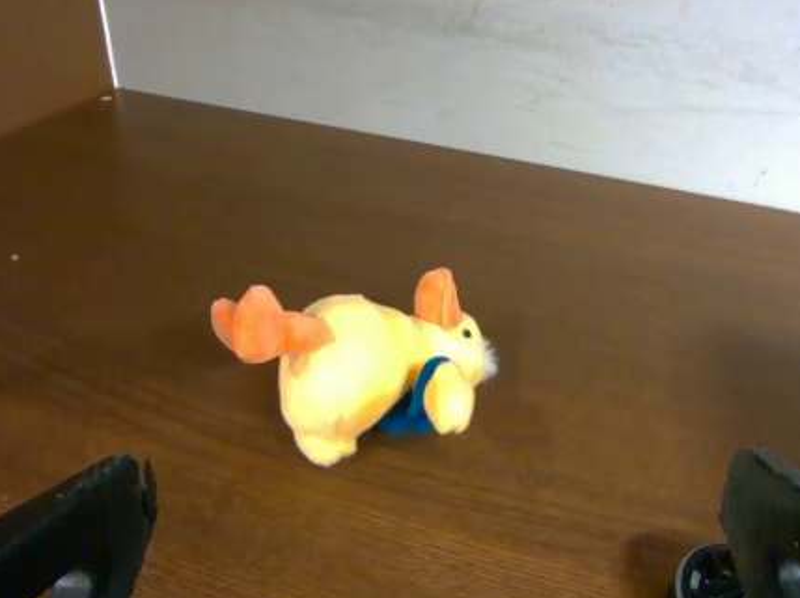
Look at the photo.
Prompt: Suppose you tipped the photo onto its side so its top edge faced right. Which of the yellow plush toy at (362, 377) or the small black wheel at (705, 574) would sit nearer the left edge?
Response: the small black wheel

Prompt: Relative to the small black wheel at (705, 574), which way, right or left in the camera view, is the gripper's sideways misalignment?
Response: left

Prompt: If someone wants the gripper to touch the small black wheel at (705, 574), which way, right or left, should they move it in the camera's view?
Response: right

